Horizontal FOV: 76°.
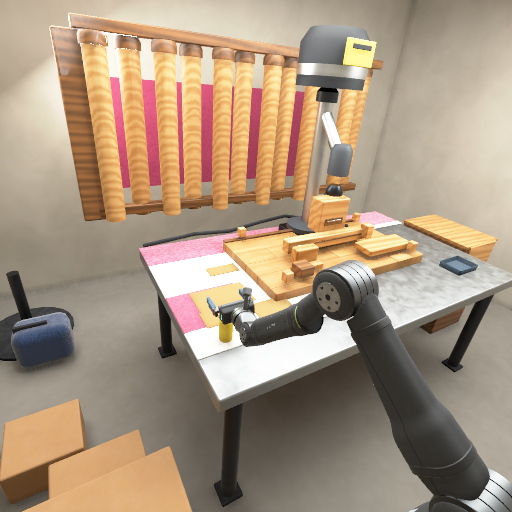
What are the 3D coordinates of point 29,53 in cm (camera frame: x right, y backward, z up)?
(-138.8, -200.4, 124.1)

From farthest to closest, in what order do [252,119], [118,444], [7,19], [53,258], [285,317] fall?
[252,119]
[53,258]
[7,19]
[118,444]
[285,317]

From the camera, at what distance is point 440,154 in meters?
3.21

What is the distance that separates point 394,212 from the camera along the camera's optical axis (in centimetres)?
378.3

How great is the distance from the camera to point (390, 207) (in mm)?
3818

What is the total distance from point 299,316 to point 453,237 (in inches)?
81.14

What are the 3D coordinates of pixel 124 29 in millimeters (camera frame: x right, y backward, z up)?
(-675, -1678, 1162)

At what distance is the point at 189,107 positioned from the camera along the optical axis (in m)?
2.03

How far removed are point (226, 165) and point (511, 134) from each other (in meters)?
2.37

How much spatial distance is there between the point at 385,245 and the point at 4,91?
2489mm

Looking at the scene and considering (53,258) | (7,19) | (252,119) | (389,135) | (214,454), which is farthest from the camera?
(389,135)

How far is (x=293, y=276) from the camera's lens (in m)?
1.48

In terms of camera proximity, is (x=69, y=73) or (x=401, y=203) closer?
(x=69, y=73)

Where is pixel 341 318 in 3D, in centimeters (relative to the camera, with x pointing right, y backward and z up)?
(16.1, -61.4, -11.7)

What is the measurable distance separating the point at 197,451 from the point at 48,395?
907 mm

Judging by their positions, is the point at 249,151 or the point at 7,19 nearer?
the point at 7,19

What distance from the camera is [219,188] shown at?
2301 millimetres

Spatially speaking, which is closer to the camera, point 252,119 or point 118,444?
point 118,444

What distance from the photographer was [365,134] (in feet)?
11.97

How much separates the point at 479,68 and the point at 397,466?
123.65 inches

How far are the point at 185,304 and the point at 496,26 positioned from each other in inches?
129.69

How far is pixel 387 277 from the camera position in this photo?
1771 millimetres

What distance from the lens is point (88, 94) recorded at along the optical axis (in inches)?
67.65
